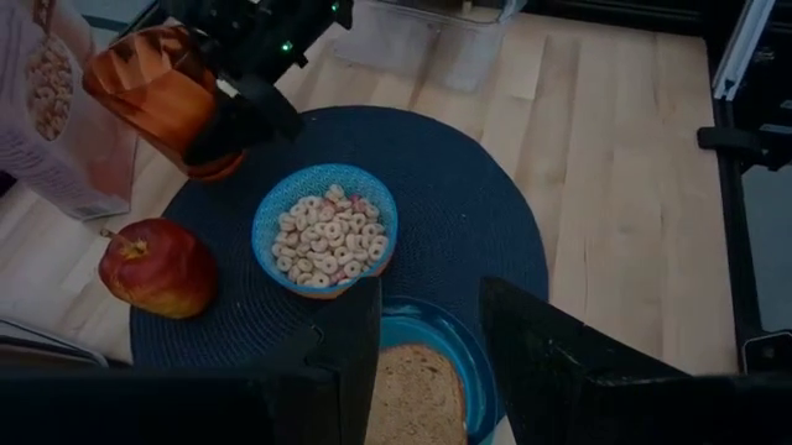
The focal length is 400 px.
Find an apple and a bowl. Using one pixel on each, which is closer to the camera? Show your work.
Apple: at (157, 267), depth ≈ 29.3 cm
Bowl: at (327, 230), depth ≈ 33.5 cm
Compare the depths: 29.3 < 33.5
Closer to the camera: apple
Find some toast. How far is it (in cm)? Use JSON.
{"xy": [416, 396], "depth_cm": 30.7}
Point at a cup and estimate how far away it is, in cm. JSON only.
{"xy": [154, 89], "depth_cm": 31.1}
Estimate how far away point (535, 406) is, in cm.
7.4
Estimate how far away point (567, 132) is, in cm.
44.4
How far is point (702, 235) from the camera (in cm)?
37.7
